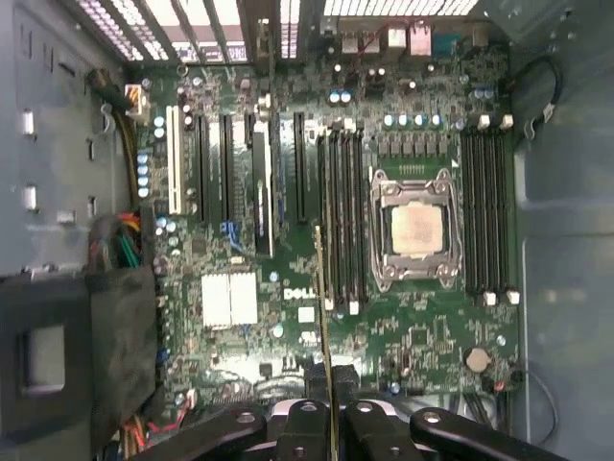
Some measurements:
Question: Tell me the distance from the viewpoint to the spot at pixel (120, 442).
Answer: ~26.0 cm

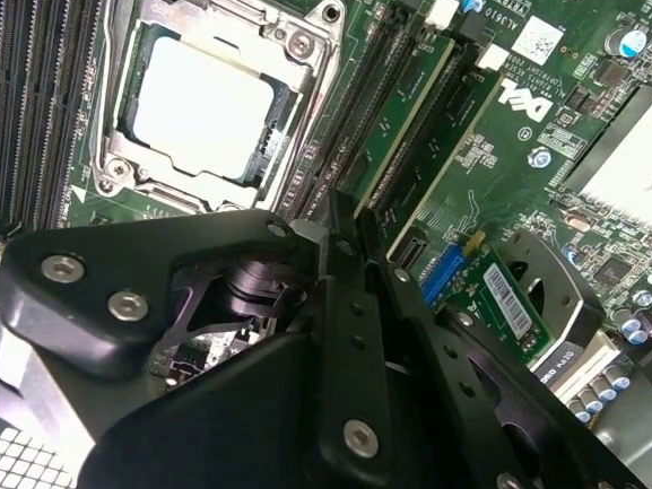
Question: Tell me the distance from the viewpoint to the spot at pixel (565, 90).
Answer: ~16.0 cm

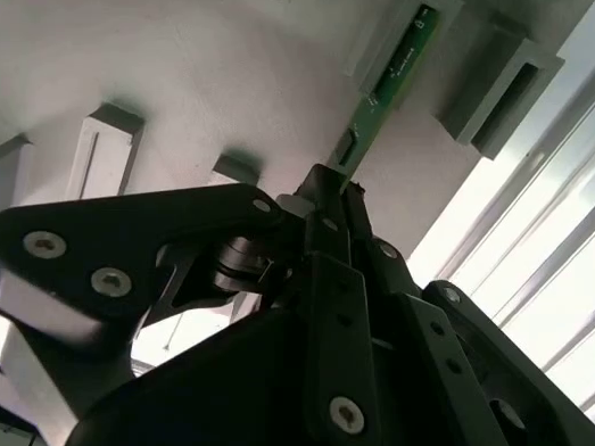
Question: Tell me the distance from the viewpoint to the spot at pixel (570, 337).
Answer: ~22.3 cm

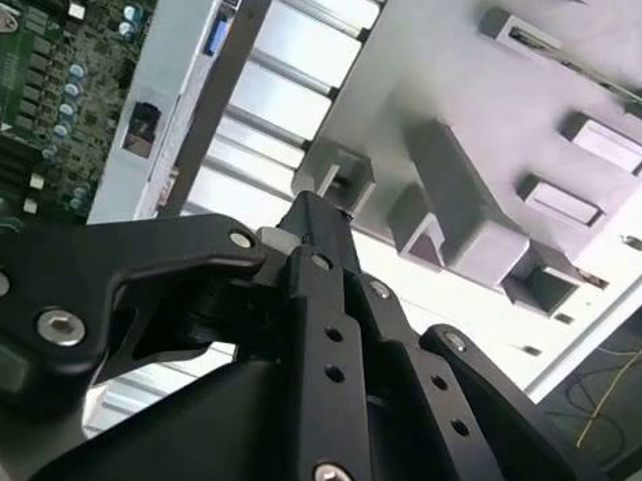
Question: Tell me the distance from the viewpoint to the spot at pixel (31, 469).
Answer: ~6.1 cm

